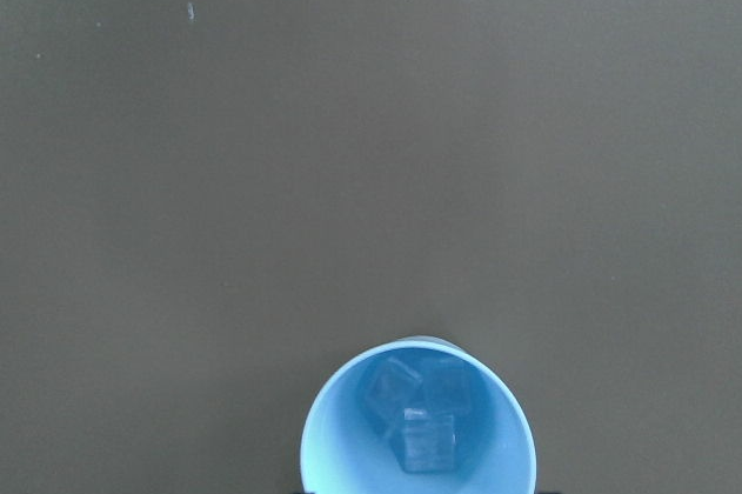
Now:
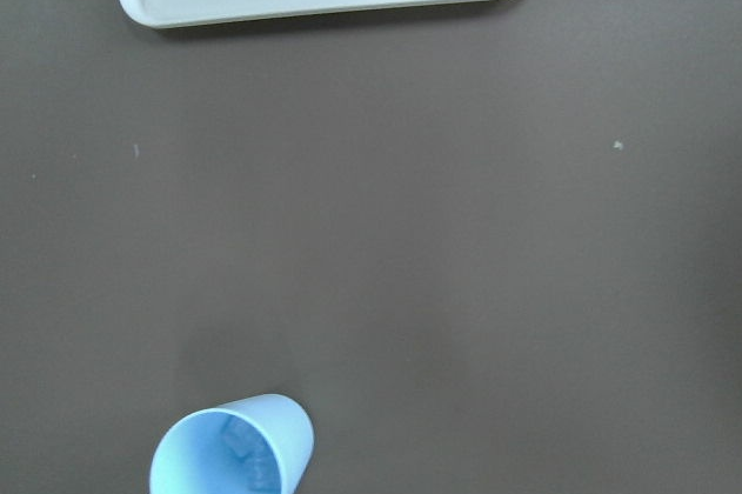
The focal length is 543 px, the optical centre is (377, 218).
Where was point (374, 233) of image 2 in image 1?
[551, 108]
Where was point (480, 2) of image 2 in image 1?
out of view
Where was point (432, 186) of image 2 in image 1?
[631, 39]
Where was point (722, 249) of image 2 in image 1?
out of view
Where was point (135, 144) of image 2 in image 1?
[190, 2]
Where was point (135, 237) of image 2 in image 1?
[197, 132]
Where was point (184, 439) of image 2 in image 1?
[330, 401]
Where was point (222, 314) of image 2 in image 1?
[332, 233]
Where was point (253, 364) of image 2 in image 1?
[382, 299]
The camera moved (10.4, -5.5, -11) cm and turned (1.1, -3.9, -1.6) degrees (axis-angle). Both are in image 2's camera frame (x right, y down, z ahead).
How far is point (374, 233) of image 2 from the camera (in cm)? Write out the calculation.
Same point in image 1: (551, 108)
Lens distortion: small
Without the rotation = (551, 108) rotated by (-1.1, 3.9, 1.6) degrees = (595, 122)
Shift in x = 595 - 374 = 221 px
Pixels from centre = 595 - 377 = 218 px
Depth = (focal length * move right - pixels from centre * move ahead) / shift = (543 * 10.4 - 218 * (-11)) / 221 = (5647.2 - (-2398)) / 221 = 8045.2 / 221 = 36.4 cm
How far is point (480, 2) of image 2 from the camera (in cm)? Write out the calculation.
Same point in image 1: out of view, so can't triangulate
Estimated depth ~ 36.4 cm
